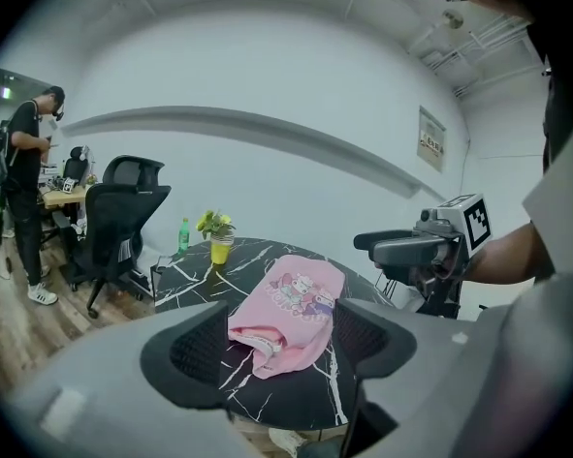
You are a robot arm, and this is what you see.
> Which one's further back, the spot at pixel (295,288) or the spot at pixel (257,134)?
the spot at pixel (257,134)
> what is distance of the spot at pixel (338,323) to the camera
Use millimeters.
~79 mm
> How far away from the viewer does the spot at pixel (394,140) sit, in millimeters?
~887 mm
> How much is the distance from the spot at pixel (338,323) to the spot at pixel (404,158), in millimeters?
~1381 mm
